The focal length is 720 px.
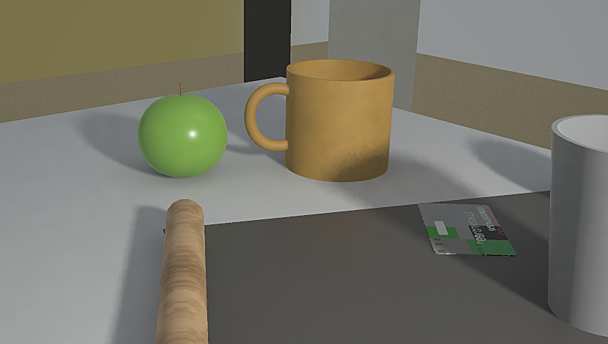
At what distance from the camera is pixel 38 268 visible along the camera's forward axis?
437 millimetres

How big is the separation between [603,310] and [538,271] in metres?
0.07

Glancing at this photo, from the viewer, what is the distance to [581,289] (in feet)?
1.24

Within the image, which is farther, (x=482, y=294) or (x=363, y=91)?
(x=363, y=91)

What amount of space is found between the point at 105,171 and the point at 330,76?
0.705 ft

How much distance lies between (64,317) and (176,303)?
0.245 feet

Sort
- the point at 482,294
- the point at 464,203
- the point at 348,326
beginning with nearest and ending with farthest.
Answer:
the point at 348,326
the point at 482,294
the point at 464,203

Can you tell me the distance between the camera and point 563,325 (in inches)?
15.42

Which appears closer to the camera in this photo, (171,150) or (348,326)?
(348,326)

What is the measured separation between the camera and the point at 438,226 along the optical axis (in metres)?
0.51

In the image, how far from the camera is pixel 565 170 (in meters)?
0.37

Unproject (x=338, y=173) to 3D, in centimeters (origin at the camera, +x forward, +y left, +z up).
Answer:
(58.8, -2.8, -0.1)

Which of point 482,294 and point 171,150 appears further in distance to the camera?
point 171,150

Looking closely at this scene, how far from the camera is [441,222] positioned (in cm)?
51.6

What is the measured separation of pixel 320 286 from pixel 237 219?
0.364 feet

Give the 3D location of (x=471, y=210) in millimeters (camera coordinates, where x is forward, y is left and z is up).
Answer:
(539, -126, -29)

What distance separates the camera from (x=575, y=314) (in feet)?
1.27

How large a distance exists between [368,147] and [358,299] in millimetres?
200

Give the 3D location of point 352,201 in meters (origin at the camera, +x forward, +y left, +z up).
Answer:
(0.551, -0.037, -0.023)

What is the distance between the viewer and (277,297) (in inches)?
16.20

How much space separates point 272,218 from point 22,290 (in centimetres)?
17.7

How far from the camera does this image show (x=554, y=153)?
37.7cm

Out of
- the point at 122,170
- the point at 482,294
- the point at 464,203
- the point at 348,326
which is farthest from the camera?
the point at 122,170
